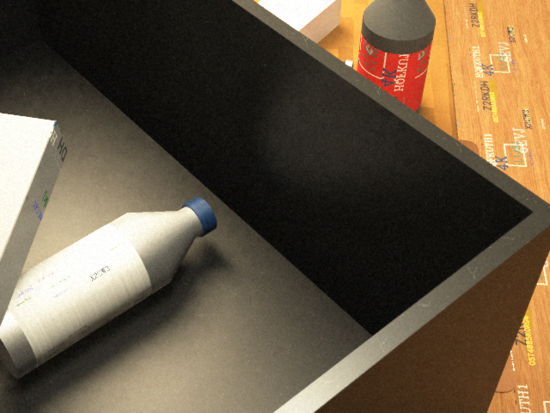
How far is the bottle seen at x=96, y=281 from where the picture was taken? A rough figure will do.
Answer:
25 in
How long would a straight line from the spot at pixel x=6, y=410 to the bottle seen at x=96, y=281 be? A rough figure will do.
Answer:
4 in
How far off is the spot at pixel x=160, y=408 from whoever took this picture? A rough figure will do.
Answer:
24 in
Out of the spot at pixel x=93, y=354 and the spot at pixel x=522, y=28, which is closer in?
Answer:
The spot at pixel x=93, y=354
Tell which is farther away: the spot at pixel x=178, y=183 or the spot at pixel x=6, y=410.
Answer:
The spot at pixel x=178, y=183
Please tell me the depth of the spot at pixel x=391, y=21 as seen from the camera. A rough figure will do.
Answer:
30 in
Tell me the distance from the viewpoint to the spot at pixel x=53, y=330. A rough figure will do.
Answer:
24 in
